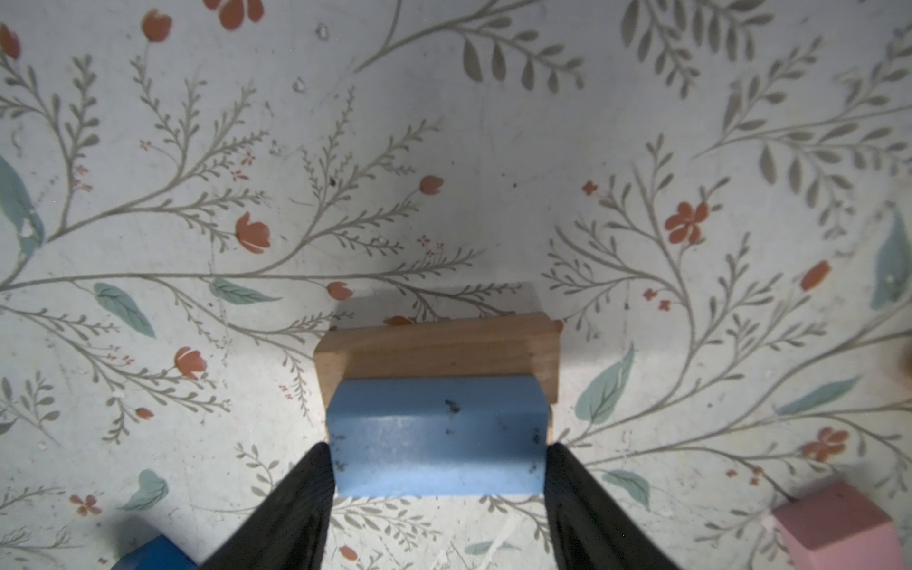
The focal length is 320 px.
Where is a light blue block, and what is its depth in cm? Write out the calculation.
Position in the image: (422, 436)
Opposite edges: (329, 438), (546, 434)
Size in pixels = √((546 − 329)² + (438 − 434)²) = 217 px
Actual size ≈ 5.9 cm
Distance = focal length × actual size / size in pixels = 320 × 5.9 / 217 = 8.7 cm
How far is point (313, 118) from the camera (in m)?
0.092
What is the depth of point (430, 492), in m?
0.091
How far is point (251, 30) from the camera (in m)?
0.086
